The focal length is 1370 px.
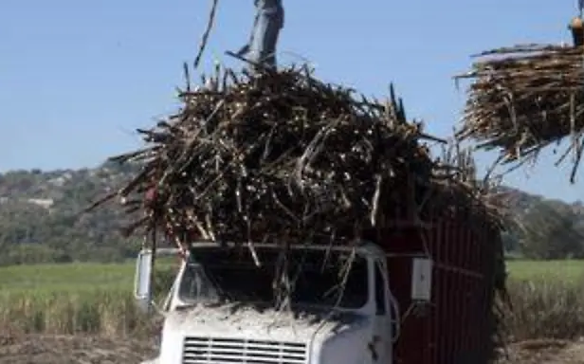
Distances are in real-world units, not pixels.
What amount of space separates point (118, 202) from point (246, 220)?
1363mm

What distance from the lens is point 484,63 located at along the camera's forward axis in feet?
43.4

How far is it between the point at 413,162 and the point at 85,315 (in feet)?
110

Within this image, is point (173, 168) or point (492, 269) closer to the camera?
point (173, 168)

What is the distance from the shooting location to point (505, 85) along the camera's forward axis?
13044 mm

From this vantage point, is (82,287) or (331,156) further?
(82,287)

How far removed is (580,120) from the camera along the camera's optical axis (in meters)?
12.9

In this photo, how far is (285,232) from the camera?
38.5 feet

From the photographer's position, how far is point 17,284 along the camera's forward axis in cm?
6291

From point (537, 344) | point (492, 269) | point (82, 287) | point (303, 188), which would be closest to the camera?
point (303, 188)

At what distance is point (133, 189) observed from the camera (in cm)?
1211

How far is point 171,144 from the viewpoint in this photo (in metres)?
11.8

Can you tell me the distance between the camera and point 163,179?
11.7 meters

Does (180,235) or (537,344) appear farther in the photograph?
(537,344)

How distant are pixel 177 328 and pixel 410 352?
2.42 metres

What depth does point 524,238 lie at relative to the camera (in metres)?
17.5

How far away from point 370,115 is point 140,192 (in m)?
2.13

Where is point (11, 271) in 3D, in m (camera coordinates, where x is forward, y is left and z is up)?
(71.07, 14.39, -4.61)

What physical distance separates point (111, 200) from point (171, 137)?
0.84m

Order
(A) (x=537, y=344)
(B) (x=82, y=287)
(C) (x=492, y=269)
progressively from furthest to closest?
1. (B) (x=82, y=287)
2. (A) (x=537, y=344)
3. (C) (x=492, y=269)

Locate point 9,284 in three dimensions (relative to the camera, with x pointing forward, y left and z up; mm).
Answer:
(62917, 12827, -4685)

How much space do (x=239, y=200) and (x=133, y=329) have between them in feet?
102

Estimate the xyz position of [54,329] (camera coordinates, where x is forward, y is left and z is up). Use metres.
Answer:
(43.48, 7.48, -4.65)
